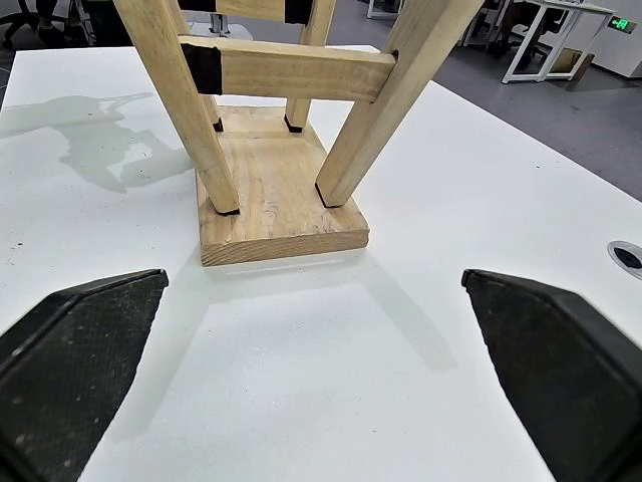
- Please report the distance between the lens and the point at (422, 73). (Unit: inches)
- Its depth is about 6.9 inches.
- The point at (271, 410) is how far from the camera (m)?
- Looks like 0.175 meters.
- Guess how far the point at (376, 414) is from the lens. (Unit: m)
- 0.179 meters from the camera.
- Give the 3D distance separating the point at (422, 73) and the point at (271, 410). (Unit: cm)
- The distance is about 21.1 centimeters.
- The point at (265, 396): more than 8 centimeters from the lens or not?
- Yes.
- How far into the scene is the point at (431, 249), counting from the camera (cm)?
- I'd say 28.0 centimeters.
